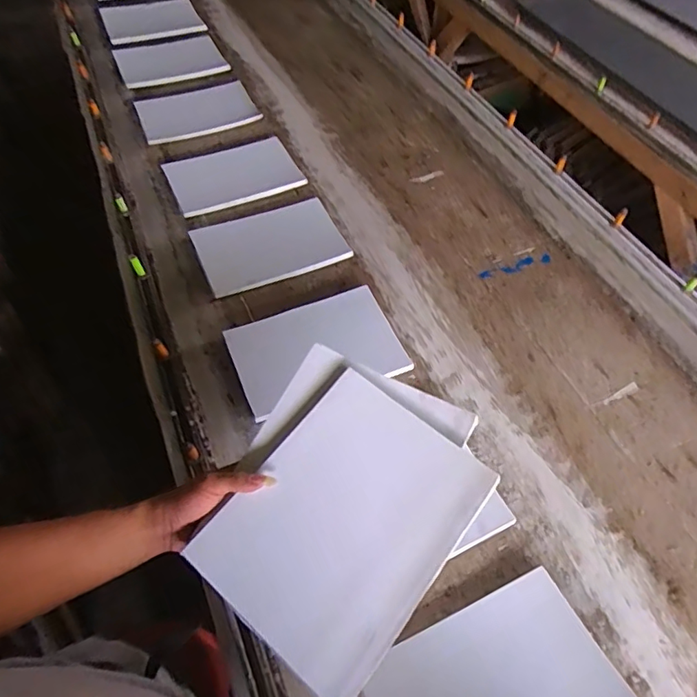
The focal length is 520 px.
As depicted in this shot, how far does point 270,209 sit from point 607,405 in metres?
0.713

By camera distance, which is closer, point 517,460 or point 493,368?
point 517,460

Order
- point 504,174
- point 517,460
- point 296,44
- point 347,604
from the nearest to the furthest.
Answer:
point 347,604, point 517,460, point 504,174, point 296,44

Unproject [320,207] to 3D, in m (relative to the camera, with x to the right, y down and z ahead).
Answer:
(-0.055, -0.288, 1.041)

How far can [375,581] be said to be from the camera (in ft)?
1.762

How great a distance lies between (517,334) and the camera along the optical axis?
2.898 feet

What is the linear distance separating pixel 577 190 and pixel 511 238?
0.191 m

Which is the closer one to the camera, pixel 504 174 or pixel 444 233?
pixel 444 233

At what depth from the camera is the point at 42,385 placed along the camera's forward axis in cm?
132.9

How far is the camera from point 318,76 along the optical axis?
1298 mm

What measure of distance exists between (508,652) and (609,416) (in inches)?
15.23

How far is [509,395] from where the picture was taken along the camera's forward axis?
0.818 meters

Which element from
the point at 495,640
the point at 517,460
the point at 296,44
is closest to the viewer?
the point at 495,640

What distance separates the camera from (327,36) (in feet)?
4.461

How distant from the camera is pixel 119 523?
0.535 m

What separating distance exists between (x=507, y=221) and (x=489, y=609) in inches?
28.26

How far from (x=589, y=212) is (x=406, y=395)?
0.666m

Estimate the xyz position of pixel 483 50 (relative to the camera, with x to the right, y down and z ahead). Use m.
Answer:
(0.529, -1.166, 1.949)

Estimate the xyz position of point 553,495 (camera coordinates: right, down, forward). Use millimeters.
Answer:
(293, 207, 732)

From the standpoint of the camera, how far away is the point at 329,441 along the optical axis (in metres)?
0.594

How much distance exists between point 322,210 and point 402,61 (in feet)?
1.909

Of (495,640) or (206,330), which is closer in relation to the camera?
(495,640)

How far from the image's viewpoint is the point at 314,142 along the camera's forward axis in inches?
45.32
